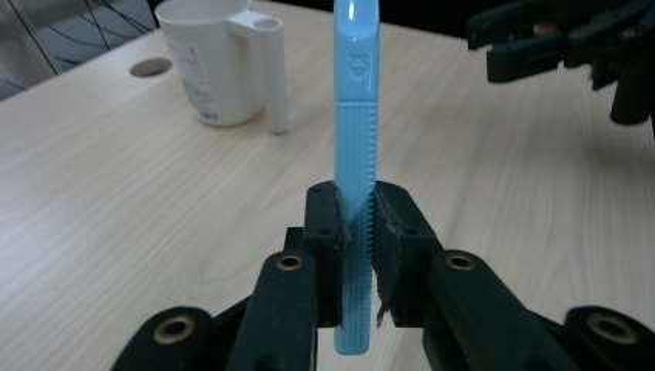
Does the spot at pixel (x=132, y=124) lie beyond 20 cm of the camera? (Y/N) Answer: Y.
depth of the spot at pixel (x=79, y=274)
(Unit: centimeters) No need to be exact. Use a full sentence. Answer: The depth of the spot at pixel (x=79, y=274) is 22 cm.
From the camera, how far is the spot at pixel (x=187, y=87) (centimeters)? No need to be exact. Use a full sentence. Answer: By my estimate, the spot at pixel (x=187, y=87) is 29 cm from the camera.
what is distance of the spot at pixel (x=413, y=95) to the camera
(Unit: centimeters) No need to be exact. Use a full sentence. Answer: From where the picture was taken, the spot at pixel (x=413, y=95) is about 36 cm away.
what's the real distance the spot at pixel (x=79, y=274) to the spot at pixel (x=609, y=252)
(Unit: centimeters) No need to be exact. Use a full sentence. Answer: The vector from the spot at pixel (x=79, y=274) to the spot at pixel (x=609, y=252) has a length of 35 cm.
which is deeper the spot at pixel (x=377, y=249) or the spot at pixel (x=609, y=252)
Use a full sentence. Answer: Between the spot at pixel (x=377, y=249) and the spot at pixel (x=609, y=252), the greater distance from the camera belongs to the spot at pixel (x=609, y=252).
